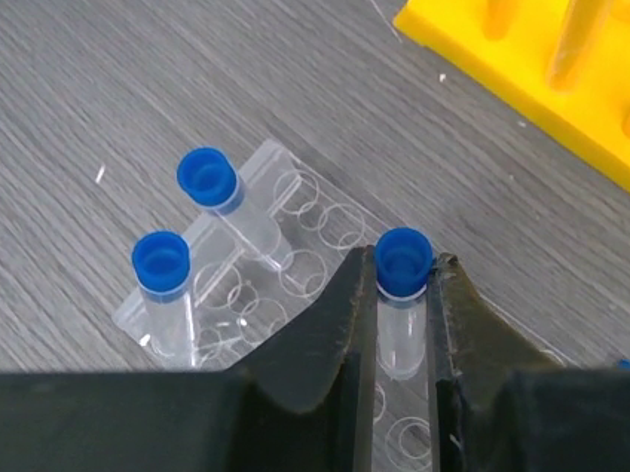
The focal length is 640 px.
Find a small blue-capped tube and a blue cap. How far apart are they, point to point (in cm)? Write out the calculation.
Small blue-capped tube: at (208, 180), depth ≈ 15.5 cm
Blue cap: at (404, 251), depth ≈ 13.6 cm
Difference across the image ≈ 5.0 cm
Depth difference = 15.5 - 13.6 = 1.9 cm
Straight-line distance = √(difference across the image² + depth difference²) = √(5.0² + 1.9²) = 5.3 cm
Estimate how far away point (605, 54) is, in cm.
23.9
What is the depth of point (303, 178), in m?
0.243
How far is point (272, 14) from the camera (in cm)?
26.8
